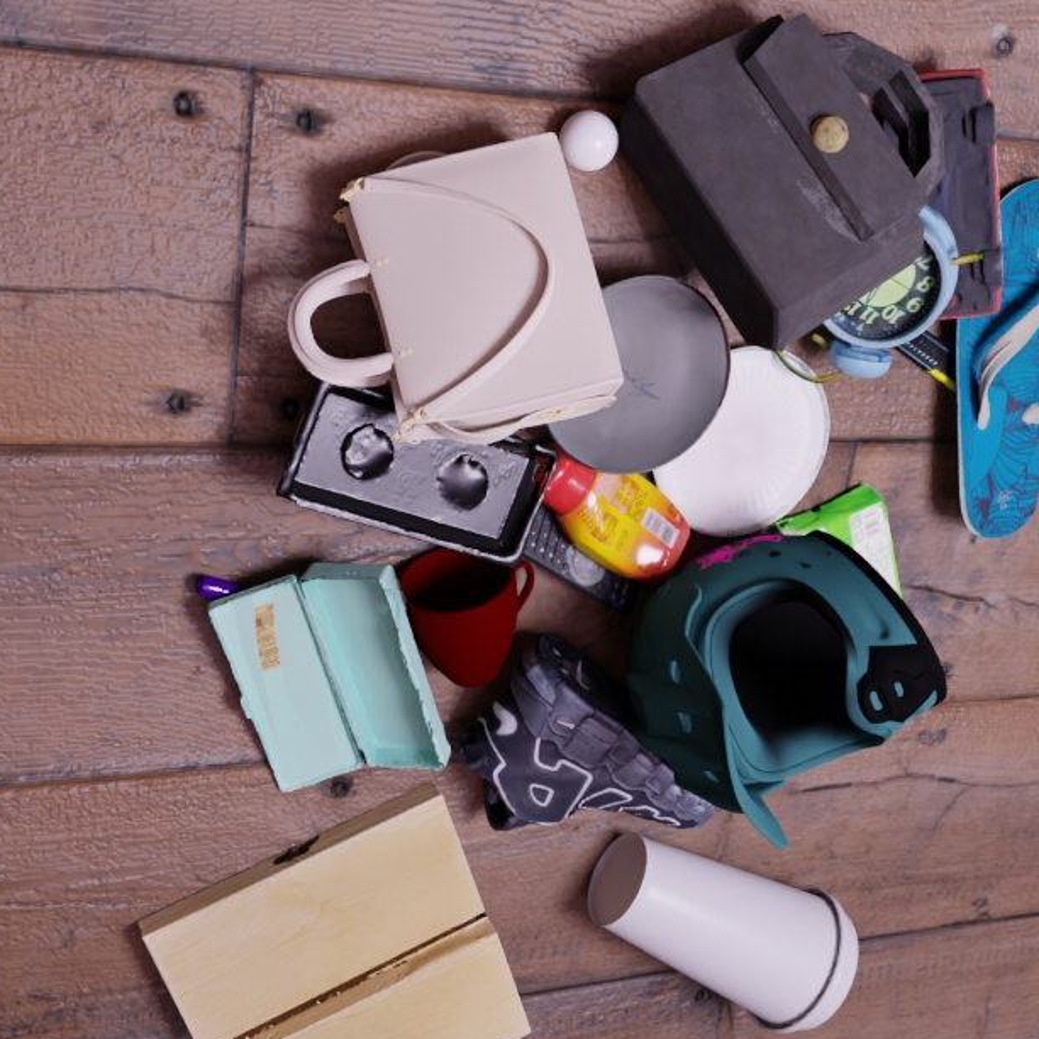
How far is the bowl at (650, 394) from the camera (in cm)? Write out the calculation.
Edges: (684, 281), (607, 473)
Actual span across the view ≈ 15.0 cm
Apparent span = √((684 - 607)² + (473 - 281)²) = 207 px
Focal length ≈ 1560 px
Depth = focal length × actual span / apparent span = 1560 × 15.0 / 207 = 113.0 cm
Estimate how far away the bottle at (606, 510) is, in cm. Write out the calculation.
Edges: (542, 488), (685, 547)
Actual span across the view ≈ 11.7 cm
Apparent span = √((685 - 542)² + (547 - 488)²) = 155 px
Depth = focal length × actual span / apparent span = 1560 × 11.7 / 155 = 117.8 cm
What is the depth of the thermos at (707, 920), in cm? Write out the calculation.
Edges: (606, 847), (848, 994)
Actual span across the view ≈ 24.3 cm
Apparent span = √((848 - 606)² + (994 - 847)²) = 283 px
Depth = focal length × actual span / apparent span = 1560 × 24.3 / 283 = 134.0 cm
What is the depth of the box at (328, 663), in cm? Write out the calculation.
Edges: (317, 562), (383, 768)
Actual span across the view ≈ 15.7 cm
Apparent span = √((383 - 317)² + (768 - 562)²) = 216 px
Depth = focal length × actual span / apparent span = 1560 × 15.7 / 216 = 113.4 cm
